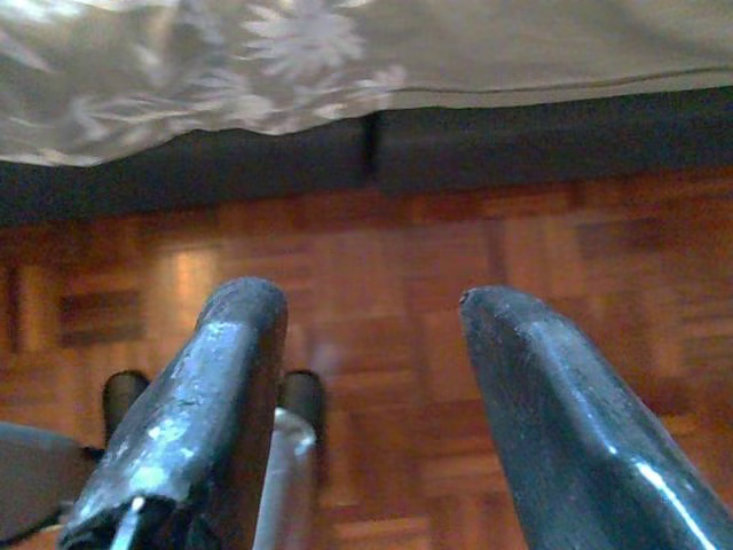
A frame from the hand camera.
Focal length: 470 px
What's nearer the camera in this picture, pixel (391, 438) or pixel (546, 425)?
pixel (546, 425)
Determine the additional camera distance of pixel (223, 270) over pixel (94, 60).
0.372 m
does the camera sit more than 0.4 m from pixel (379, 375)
yep
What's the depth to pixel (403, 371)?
0.658 m
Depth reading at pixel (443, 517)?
0.642 m
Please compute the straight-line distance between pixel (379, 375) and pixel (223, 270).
0.271 m
